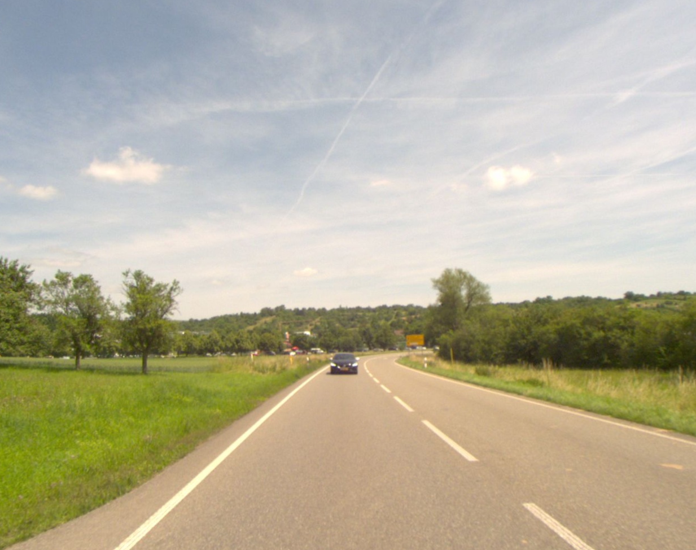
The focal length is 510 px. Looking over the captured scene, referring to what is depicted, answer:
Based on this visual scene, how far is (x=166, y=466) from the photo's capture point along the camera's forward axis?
295 inches

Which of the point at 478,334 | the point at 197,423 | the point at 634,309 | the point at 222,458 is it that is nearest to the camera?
the point at 222,458

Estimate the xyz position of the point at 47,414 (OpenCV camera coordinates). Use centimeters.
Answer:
(-666, 310, 1087)

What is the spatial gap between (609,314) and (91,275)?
44.6 metres

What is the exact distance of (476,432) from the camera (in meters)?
10.00

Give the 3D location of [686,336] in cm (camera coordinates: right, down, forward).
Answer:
(2600, 493, 3979)

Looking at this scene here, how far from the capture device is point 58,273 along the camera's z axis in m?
32.1

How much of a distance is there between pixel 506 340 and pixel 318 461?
5864 centimetres

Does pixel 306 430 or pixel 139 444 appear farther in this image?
pixel 306 430

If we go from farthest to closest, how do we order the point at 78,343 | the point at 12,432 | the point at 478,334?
the point at 478,334 → the point at 78,343 → the point at 12,432

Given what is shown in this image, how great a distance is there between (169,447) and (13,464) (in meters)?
2.37

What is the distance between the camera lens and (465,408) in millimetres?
14191

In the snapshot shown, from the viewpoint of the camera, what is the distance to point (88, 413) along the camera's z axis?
1094 centimetres

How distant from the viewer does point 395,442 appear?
891 centimetres

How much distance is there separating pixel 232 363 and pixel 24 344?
13.0m

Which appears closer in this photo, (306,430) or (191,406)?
(306,430)

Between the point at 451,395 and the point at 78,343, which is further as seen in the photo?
the point at 78,343

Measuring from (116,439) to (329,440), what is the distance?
165 inches

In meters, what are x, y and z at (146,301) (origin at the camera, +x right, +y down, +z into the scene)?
(-11.48, 1.64, 29.06)

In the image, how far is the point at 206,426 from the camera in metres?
10.8

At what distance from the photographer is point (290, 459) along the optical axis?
7.60 meters

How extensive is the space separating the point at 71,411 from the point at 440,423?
8110mm

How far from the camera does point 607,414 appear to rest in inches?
449
